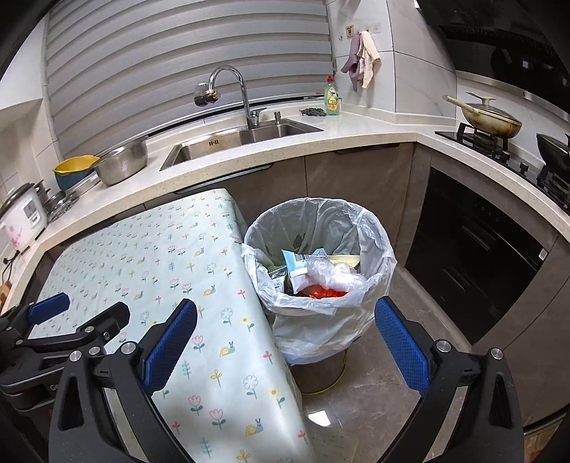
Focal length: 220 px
The spot at (231, 184) sits sixty-one centimetres from the camera.
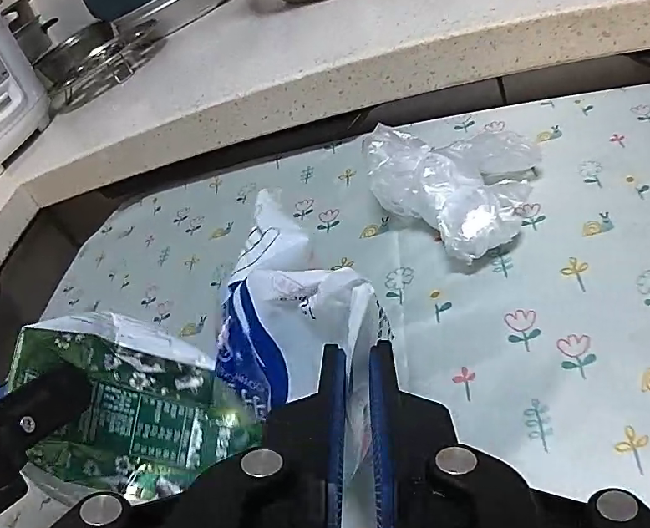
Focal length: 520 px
The blue-and-white wet-wipe pack at (271, 322) sits fourteen centimetres from the camera.
